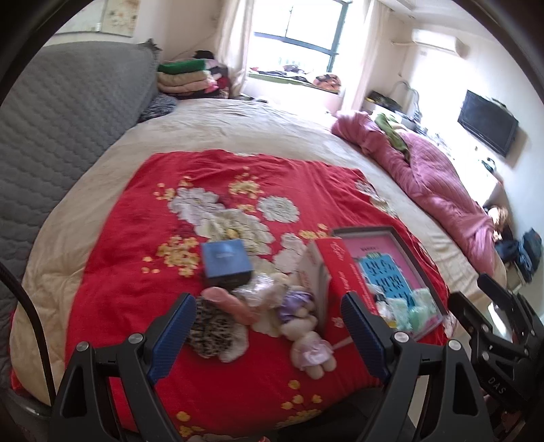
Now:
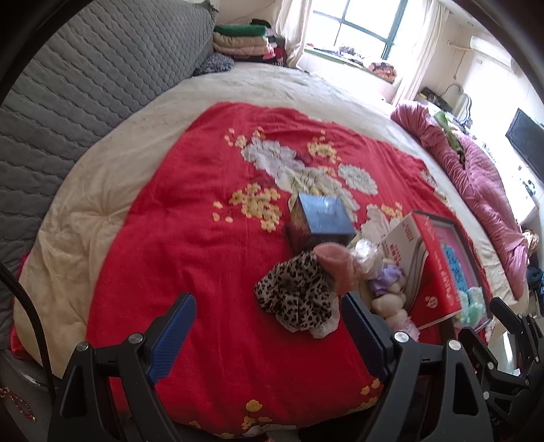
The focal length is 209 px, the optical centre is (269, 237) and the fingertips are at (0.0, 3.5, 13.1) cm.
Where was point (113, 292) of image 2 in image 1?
[79, 336]
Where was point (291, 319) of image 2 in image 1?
[197, 348]
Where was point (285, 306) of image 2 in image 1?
[190, 338]
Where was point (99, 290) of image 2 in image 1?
[69, 335]
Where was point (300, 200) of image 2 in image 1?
[203, 249]
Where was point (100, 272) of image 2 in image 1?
[69, 322]
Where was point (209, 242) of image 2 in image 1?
[140, 292]
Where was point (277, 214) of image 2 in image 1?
[195, 260]
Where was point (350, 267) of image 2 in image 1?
[236, 303]
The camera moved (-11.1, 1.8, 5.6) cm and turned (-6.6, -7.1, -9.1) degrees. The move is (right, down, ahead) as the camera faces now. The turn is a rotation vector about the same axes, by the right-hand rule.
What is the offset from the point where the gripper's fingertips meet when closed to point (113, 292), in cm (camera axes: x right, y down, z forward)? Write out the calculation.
Same point in image 1: (79, 336)
Lens distortion: too large to triangulate
Depth by eye ≈ 20.0 cm
Right of the camera ≈ -19.5 cm
Down from the camera ≈ 6.9 cm
Offset = (right, down, depth) - fingertips = (-19.5, 6.9, 20.0) - (0.0, 3.5, 13.1) = (-19.5, 3.4, 6.9) cm
Between the fingers? no
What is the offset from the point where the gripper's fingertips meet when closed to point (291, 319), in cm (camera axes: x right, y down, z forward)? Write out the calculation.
Same point in image 1: (197, 348)
Lens distortion: too large to triangulate
Depth by eye ≈ 22.0 cm
Right of the camera ≈ 2.4 cm
Down from the camera ≈ 9.2 cm
Offset = (right, down, depth) - fingertips = (2.4, 9.2, 22.0) - (0.0, 3.5, 13.1) = (2.4, 5.7, 8.9) cm
Between the fingers? no
